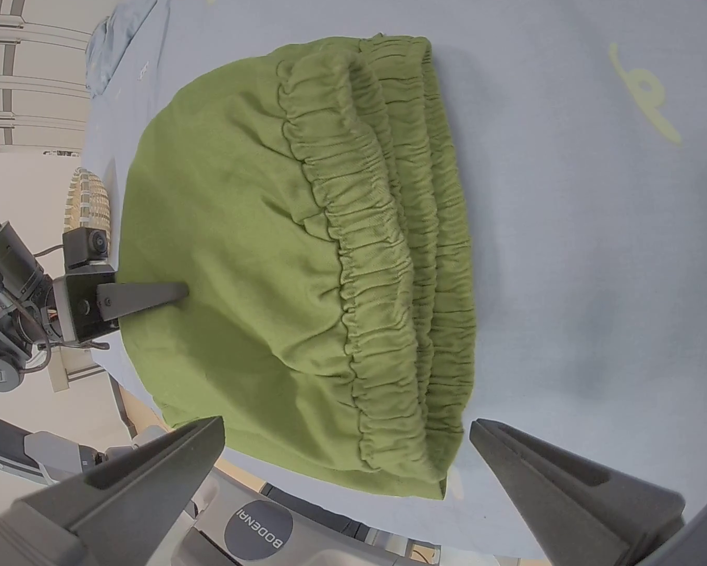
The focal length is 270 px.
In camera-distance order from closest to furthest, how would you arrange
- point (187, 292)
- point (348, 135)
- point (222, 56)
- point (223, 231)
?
1. point (348, 135)
2. point (223, 231)
3. point (187, 292)
4. point (222, 56)

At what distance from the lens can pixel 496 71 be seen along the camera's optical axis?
98 mm

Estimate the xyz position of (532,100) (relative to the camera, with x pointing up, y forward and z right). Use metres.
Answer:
(0.081, 0.092, 0.079)

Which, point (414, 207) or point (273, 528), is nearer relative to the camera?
point (414, 207)

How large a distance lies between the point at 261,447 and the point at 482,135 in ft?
0.642

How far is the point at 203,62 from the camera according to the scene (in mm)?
219

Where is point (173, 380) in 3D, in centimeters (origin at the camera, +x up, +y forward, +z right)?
(-6.1, 14.2, -11.3)

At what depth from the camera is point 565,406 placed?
0.305 ft

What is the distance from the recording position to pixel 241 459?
233mm

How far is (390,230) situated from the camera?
0.303 ft

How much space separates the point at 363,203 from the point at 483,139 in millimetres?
68

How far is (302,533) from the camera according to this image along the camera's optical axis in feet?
0.649

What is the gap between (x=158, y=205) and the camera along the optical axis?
0.509ft

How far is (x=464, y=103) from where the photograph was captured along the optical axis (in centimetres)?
10.8

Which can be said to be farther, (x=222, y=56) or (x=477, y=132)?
(x=222, y=56)

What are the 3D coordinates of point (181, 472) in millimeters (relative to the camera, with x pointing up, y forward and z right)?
(-55, 59, -50)

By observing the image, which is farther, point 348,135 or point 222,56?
point 222,56

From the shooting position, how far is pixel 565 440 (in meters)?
0.092

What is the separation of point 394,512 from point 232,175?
218 millimetres

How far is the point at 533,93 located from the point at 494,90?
0.018 meters

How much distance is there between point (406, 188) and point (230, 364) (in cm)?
11.7

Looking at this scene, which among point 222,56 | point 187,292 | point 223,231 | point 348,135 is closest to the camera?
point 348,135

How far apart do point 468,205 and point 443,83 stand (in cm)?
6.4
